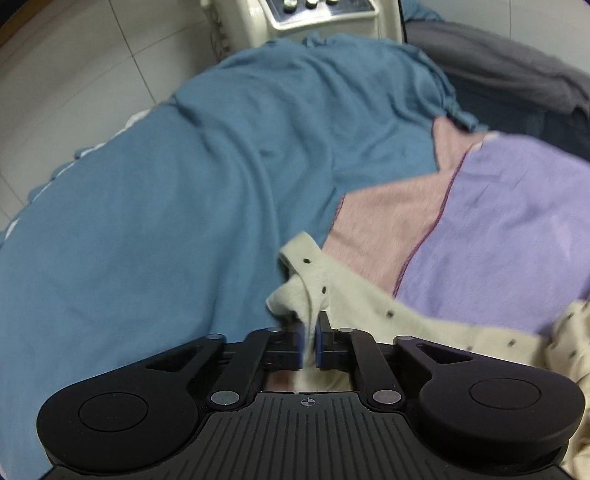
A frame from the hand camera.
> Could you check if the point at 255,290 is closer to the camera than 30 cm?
Yes
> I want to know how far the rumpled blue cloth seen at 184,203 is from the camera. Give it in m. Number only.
0.192
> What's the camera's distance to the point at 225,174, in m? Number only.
0.205
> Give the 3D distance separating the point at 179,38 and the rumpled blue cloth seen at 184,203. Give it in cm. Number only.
77.7
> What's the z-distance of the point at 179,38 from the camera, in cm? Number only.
57.6
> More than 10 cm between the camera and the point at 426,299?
Yes
